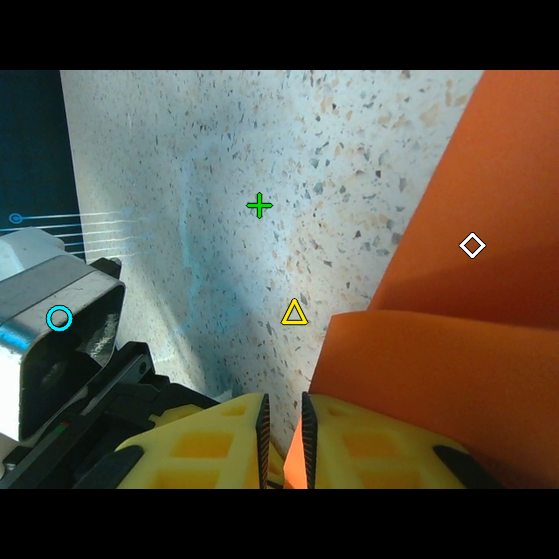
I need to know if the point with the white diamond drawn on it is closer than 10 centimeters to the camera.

Yes

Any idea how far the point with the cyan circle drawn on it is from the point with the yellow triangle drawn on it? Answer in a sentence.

It comes to 7.0 centimeters.

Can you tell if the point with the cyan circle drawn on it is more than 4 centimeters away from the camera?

Yes

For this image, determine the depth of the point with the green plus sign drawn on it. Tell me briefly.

Looks like 12.1 centimeters.

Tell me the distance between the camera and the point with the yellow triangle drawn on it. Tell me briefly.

Close to 11.6 centimeters.

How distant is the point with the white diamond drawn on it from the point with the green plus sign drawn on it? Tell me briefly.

Roughly 7.6 centimeters.

